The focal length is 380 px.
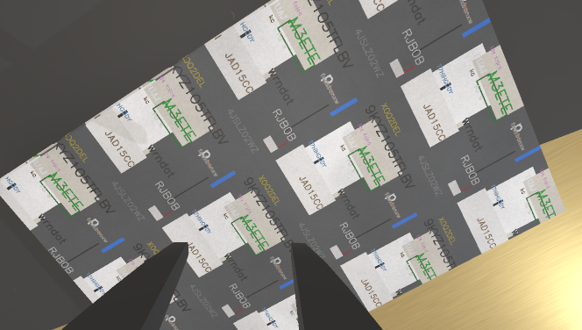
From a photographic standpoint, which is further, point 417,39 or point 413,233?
point 413,233

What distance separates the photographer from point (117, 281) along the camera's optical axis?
0.540 feet

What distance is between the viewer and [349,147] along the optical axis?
0.159 m

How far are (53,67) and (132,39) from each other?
36 millimetres

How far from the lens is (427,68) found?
154 mm

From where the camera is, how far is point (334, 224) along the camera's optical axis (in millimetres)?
167

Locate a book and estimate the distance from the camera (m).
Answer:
(297, 151), 0.158 m

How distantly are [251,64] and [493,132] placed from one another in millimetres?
101

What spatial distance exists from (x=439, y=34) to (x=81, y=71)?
146 millimetres

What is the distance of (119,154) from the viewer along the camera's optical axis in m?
0.151

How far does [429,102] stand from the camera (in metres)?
0.158

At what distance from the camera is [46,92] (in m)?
0.160

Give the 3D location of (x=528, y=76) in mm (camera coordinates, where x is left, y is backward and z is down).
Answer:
(-104, -179, -38)

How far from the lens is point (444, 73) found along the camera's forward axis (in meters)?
0.155

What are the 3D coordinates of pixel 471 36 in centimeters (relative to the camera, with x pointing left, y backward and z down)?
(-6.8, -15.3, -4.8)

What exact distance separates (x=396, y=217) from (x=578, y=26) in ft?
0.365
